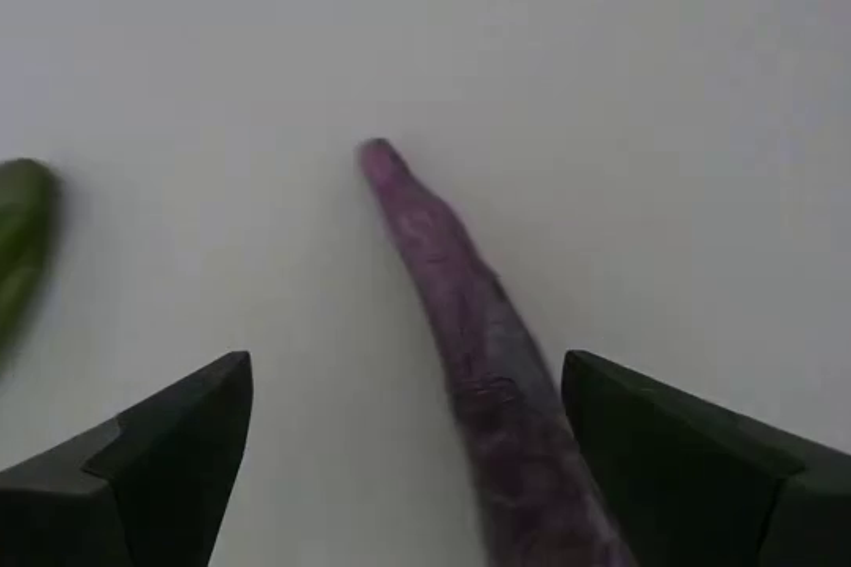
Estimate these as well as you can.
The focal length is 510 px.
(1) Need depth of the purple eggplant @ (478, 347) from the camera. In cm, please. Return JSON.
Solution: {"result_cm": 13}
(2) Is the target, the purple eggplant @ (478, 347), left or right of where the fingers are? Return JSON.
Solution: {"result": "right"}
